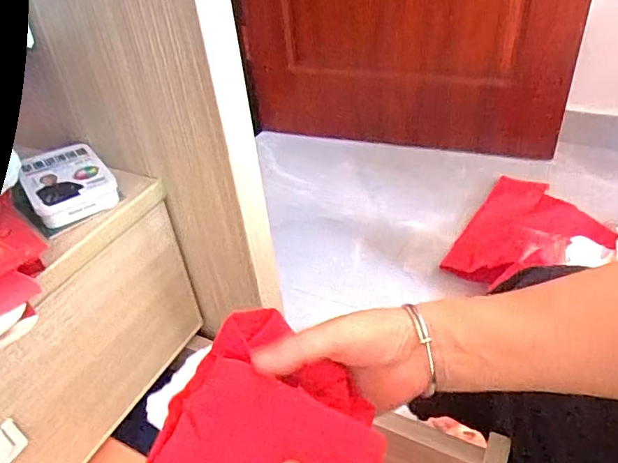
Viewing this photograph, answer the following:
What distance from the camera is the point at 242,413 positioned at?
28.5 cm

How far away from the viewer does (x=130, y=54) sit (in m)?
0.402

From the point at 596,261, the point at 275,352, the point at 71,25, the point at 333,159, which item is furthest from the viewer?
the point at 333,159

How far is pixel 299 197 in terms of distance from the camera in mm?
1268

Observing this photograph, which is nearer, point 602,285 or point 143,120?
point 602,285

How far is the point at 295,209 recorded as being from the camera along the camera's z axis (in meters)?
1.220

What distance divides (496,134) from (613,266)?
131.0 cm

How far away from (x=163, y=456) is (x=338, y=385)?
122 mm

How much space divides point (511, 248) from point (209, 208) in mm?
598

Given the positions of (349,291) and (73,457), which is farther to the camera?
(349,291)

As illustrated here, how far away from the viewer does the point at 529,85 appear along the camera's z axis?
151.9 cm

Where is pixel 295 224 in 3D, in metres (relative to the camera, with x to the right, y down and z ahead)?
(-0.031, -0.015, 1.180)

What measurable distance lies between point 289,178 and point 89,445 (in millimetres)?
947

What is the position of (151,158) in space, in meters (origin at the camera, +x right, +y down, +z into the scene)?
(-0.143, -0.066, 0.464)

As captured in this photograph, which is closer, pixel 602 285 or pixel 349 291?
pixel 602 285

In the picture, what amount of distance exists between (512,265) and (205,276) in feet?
1.817

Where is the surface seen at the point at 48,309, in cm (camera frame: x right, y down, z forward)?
(-20.4, 6.1, 39.9)

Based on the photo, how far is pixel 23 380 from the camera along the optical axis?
39.8cm

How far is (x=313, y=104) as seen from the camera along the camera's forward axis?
149.2cm

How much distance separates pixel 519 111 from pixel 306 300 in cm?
95.9

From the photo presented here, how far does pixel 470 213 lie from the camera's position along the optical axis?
1204 millimetres

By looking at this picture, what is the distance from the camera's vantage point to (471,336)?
33.3cm

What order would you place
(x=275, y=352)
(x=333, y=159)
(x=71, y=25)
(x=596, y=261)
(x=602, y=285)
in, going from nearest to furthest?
(x=275, y=352) → (x=602, y=285) → (x=71, y=25) → (x=596, y=261) → (x=333, y=159)
